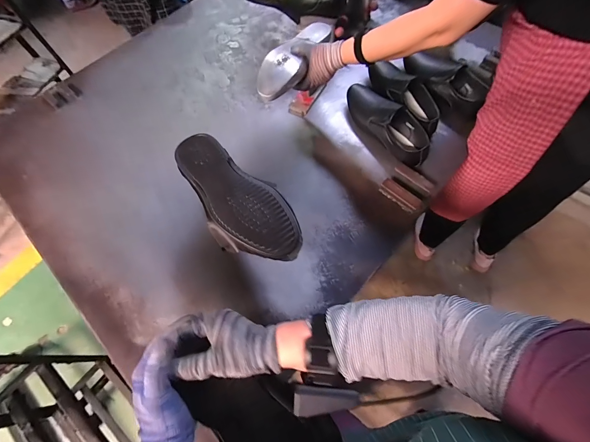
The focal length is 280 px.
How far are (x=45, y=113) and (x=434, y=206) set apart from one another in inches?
51.92

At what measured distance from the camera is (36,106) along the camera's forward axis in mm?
914

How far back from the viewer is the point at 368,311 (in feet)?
1.038

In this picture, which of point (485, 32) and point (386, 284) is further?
point (386, 284)

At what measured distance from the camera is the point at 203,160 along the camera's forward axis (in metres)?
0.527

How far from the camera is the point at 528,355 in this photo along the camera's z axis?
20.2 cm

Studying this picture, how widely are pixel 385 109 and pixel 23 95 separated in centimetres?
190.3

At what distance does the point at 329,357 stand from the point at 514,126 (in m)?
0.651

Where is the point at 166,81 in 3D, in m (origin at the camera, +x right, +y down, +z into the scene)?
(-0.425, -0.462, 0.915)

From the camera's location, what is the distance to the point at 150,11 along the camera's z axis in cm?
134.8

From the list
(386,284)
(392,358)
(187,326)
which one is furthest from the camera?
(386,284)

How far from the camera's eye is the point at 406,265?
1358mm

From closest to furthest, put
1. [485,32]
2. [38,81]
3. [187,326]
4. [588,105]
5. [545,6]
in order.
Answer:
[187,326]
[545,6]
[588,105]
[485,32]
[38,81]

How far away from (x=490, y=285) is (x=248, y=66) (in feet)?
4.592

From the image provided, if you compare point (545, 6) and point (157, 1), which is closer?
point (545, 6)

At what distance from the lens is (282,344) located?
1.041ft

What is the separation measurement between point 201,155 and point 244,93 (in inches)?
16.83

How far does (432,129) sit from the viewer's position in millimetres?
735

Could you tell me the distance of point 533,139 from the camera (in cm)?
59.5

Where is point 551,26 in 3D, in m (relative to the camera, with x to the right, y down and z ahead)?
(0.494, -0.375, 0.537)

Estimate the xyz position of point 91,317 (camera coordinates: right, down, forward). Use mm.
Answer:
(-450, 214, 615)

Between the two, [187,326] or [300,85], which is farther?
[300,85]

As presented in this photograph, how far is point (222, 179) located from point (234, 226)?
0.309 feet
